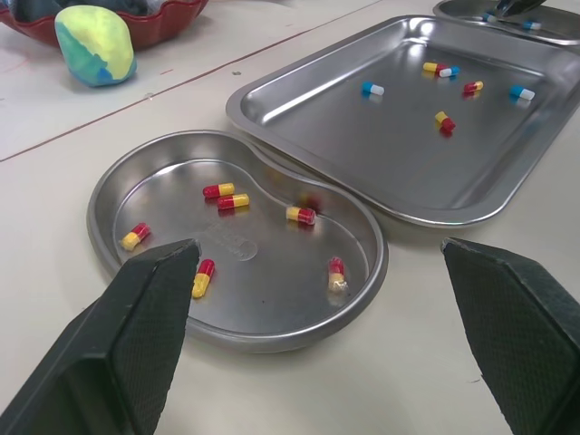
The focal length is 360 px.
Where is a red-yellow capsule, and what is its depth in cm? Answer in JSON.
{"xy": [206, 269], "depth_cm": 18.7}
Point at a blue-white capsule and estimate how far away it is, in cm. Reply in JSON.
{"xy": [518, 91], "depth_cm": 32.0}
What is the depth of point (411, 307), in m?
0.172
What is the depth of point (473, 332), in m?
0.085
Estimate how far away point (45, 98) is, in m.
0.330
